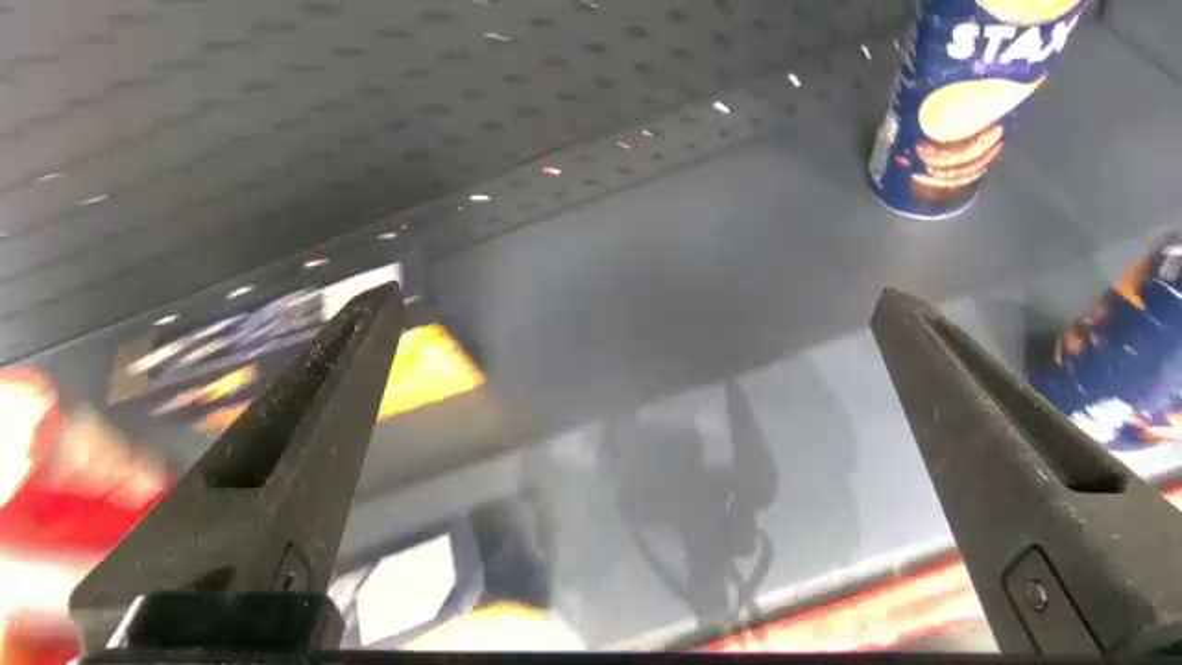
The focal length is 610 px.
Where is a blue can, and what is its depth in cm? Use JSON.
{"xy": [983, 45], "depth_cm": 27.5}
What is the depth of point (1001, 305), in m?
0.341
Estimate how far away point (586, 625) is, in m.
0.306
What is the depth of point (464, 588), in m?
0.224
